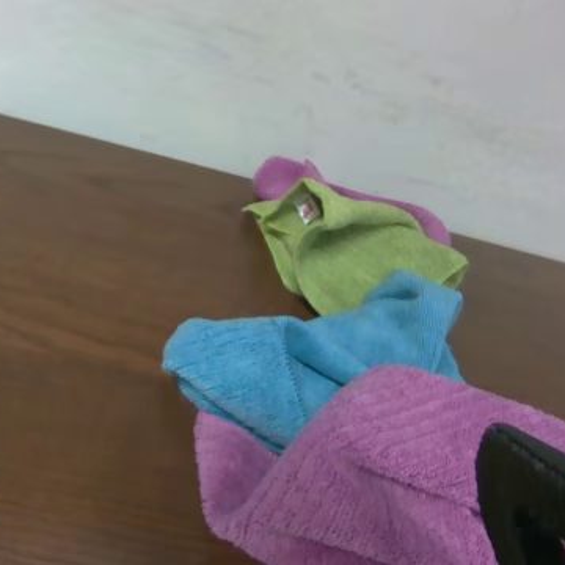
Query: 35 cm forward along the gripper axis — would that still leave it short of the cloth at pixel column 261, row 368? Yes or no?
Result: No.
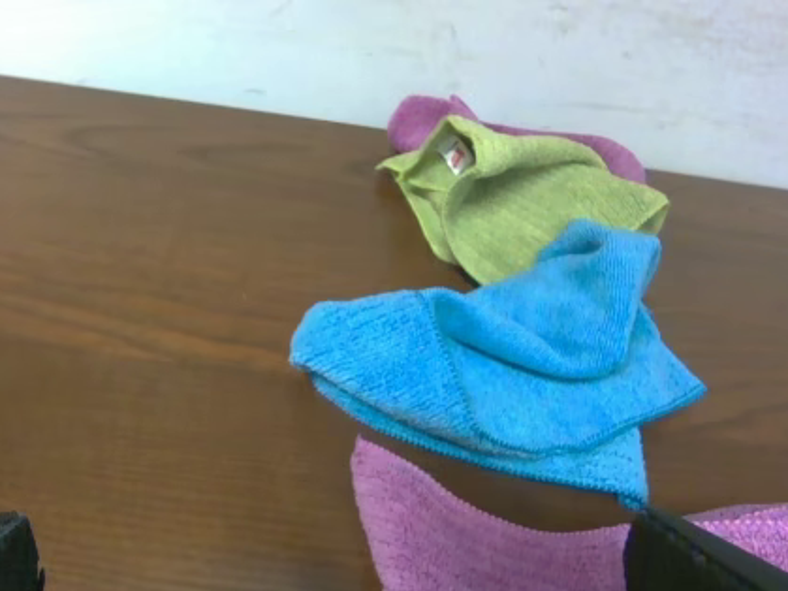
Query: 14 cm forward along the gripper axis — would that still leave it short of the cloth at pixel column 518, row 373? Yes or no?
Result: Yes.
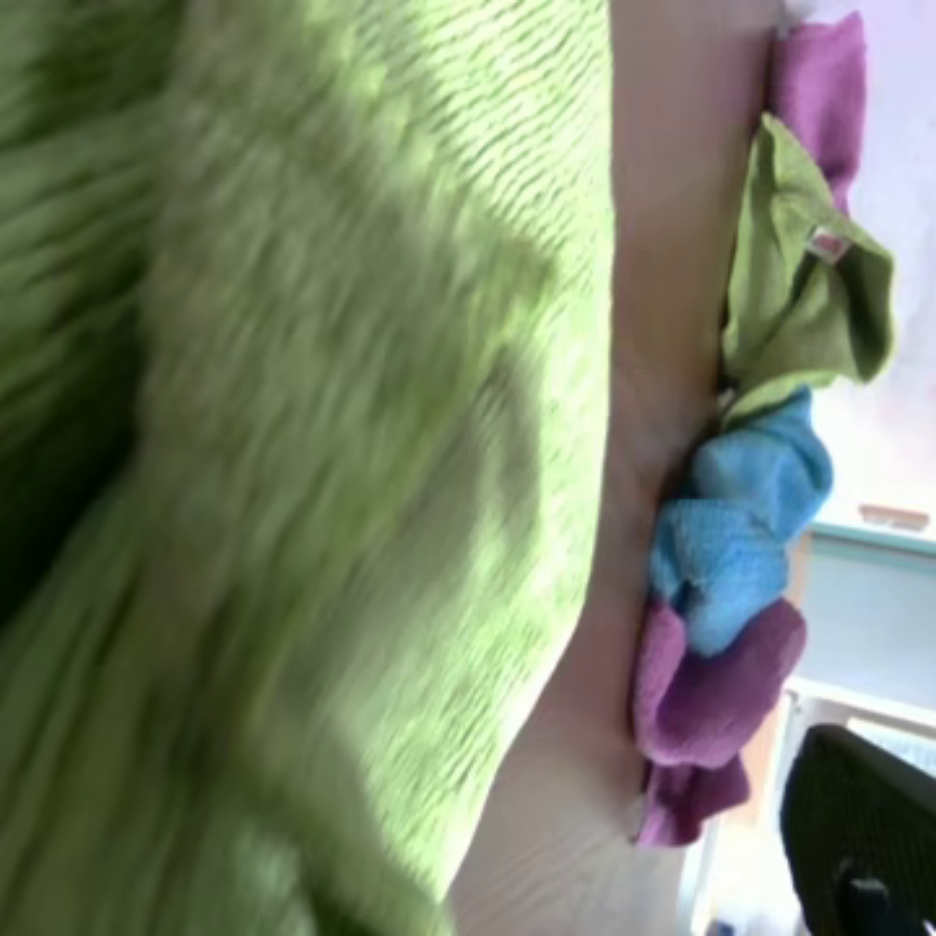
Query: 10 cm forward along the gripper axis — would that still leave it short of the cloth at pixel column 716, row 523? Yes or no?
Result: Yes.
